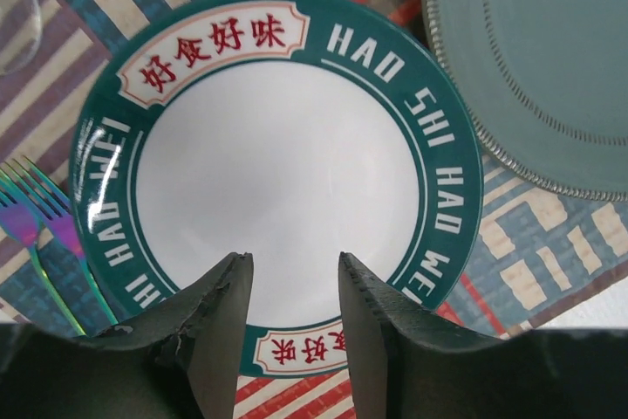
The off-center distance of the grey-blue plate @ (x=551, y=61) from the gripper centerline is 0.120 meters to the right.
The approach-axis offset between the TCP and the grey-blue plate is 0.086 meters.
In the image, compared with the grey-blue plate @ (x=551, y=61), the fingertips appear lower.
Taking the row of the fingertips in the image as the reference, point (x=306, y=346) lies below it.
